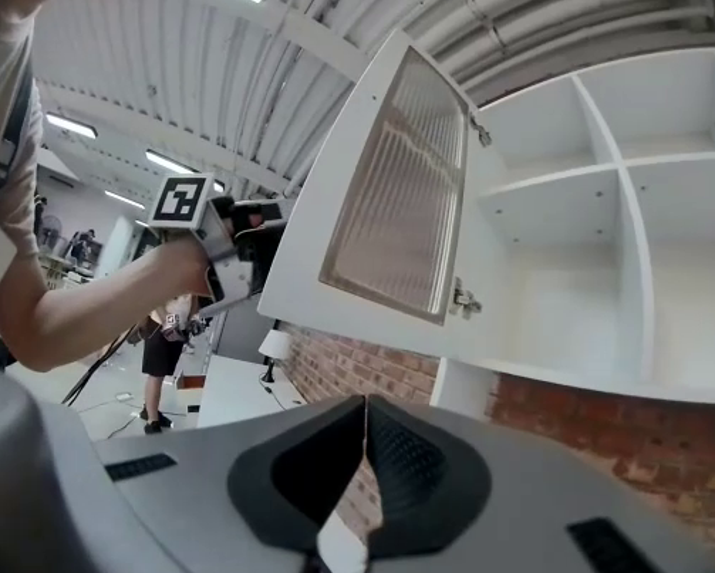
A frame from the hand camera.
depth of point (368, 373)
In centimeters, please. around 90.9 cm
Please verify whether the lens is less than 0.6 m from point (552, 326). yes
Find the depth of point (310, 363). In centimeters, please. around 137.3 cm
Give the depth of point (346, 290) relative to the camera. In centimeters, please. around 22.7 cm
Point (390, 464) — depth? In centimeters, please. around 7.8 cm
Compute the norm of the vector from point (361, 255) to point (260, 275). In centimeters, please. around 11.9 cm
